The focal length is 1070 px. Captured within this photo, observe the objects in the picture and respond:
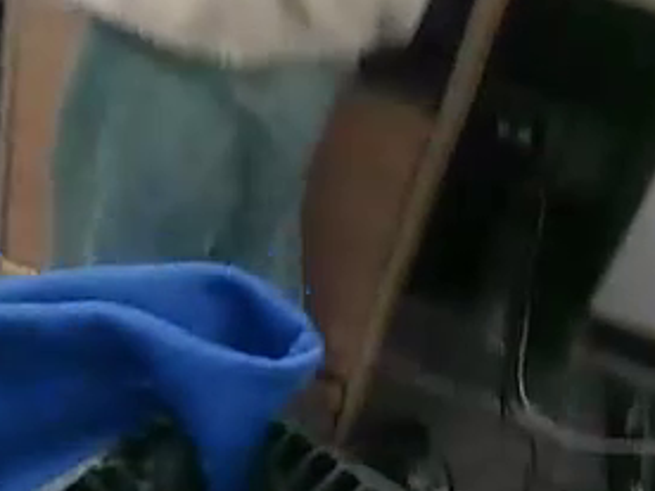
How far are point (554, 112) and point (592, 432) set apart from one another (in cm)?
52.0

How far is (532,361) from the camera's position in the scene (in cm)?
185.5

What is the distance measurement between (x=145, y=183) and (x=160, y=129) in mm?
60

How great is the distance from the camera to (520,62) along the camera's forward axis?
5.552 feet

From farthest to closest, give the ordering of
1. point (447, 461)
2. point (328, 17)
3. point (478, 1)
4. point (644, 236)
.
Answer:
point (644, 236) > point (447, 461) > point (478, 1) > point (328, 17)

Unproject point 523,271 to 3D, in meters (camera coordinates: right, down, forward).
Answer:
(0.343, 0.046, 1.899)

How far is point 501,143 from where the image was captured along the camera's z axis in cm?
177.5

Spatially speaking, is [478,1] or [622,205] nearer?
[478,1]

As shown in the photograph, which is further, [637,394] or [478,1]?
[637,394]

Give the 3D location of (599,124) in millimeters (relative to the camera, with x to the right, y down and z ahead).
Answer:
(430, -192, 1725)

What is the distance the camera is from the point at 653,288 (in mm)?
1939

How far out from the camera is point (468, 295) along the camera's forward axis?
196.4cm

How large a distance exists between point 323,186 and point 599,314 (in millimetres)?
887

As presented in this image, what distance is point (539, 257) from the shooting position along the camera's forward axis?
1889 millimetres

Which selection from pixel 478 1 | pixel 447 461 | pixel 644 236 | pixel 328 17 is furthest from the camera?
pixel 644 236

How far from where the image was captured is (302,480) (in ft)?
0.38

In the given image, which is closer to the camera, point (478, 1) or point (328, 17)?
point (328, 17)

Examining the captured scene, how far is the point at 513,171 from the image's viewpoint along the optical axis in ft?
5.92

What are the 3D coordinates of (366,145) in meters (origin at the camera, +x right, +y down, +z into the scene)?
(0.046, -0.118, 1.277)

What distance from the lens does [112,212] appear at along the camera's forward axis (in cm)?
104.4

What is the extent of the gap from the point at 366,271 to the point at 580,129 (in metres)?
0.55

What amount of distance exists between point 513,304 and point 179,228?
3.249 ft

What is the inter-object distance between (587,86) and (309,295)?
0.60 metres
